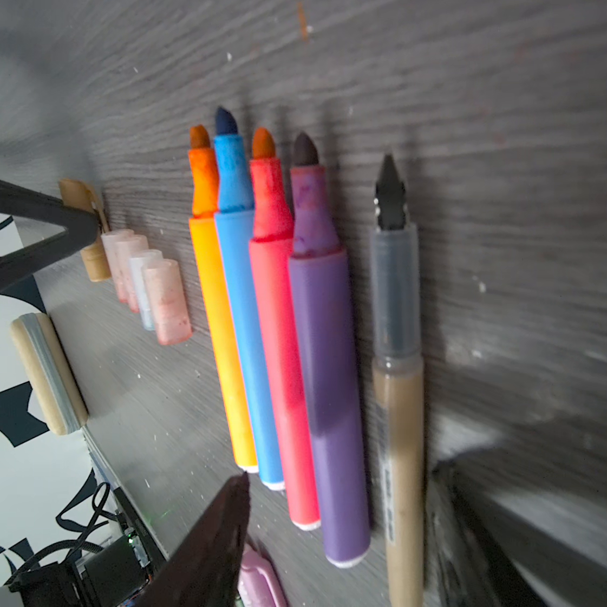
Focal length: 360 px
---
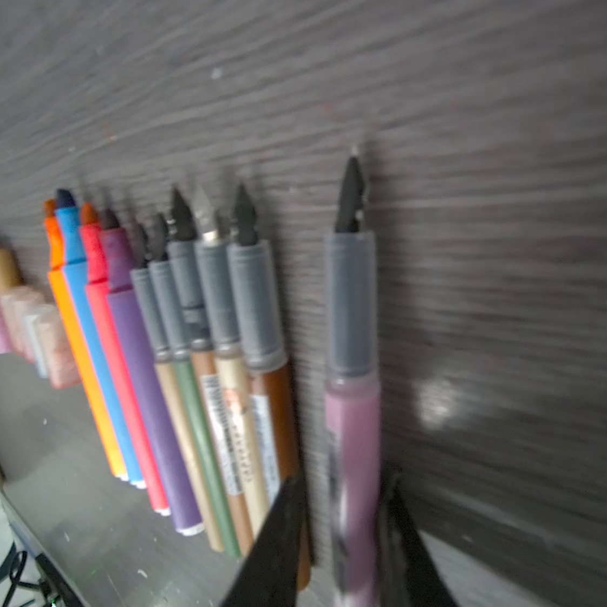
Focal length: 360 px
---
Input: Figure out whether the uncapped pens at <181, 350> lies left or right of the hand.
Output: left
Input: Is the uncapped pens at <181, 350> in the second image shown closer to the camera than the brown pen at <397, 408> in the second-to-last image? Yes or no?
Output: no
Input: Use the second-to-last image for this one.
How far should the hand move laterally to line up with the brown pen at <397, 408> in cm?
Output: 1.3cm to the right
